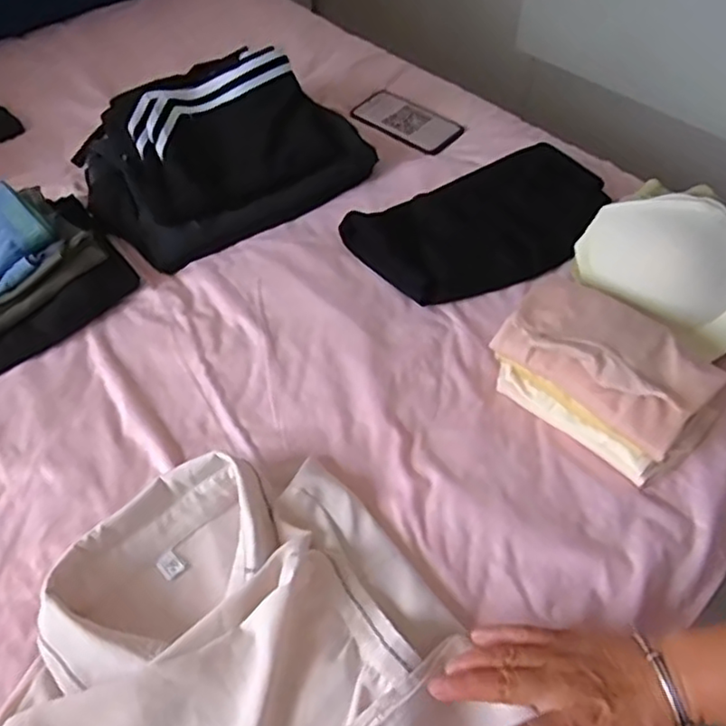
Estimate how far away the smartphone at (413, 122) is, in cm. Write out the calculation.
Opposite edges: (363, 101), (451, 143)
Real size across the line of sight ≈ 14.3 cm
Size in pixels = √((451 - 363)² + (143 - 101)²) = 98 px
Focal length ≈ 660 px
Distance = focal length · real size / size in pixels = 660 · 14.3 / 98 = 96.3 cm
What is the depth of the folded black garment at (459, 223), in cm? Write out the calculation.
Opposite edges: (372, 270), (604, 185)
Real size across the line of sight ≈ 29.2 cm
Size in pixels = √((604 - 372)² + (270 - 185)²) = 247 px
Distance = focal length · real size / size in pixels = 660 · 29.2 / 247 = 78.0 cm
